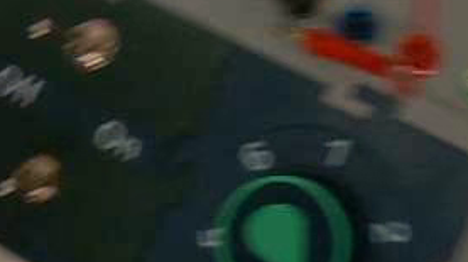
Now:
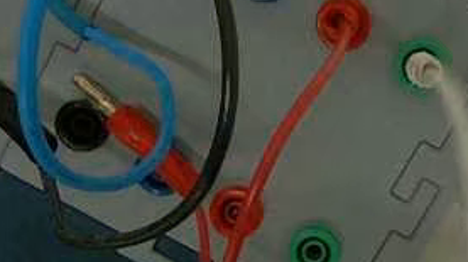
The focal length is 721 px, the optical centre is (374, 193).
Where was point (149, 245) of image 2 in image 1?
[351, 94]
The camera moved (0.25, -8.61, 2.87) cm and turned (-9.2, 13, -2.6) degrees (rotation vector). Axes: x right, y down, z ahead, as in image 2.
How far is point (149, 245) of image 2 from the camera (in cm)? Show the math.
In image 1: (351, 94)
Lens distortion: small
Corrected for the turn = (351, 94) rotated by (9.2, -13, 2.6) degrees = (187, -39)
Shift in y = -39 − 245 = -284 px
Pixels from centre = -39 − 193 = -232 px
Depth = (focal length × move down − pixels from centre × move ahead) / shift = (721 × (-8.61) − (-232) × 2.87) / (-284) = (-6207.81 − (-665.84)) / (-284) = -5541.97 / (-284) = 19.5 cm
